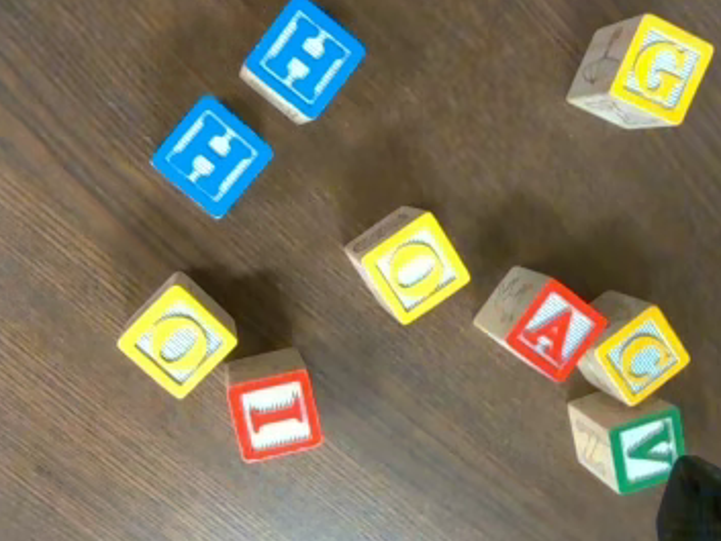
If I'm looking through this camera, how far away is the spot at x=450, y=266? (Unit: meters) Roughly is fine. 0.24 meters.
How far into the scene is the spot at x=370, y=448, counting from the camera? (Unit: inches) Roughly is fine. 11 inches.
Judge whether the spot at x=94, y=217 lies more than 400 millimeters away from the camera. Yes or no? No.
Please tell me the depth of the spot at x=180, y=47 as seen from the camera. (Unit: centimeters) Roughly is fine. 24 centimeters.
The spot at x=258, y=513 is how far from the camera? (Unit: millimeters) 273 millimeters.
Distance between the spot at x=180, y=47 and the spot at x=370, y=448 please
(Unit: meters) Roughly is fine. 0.18 meters.
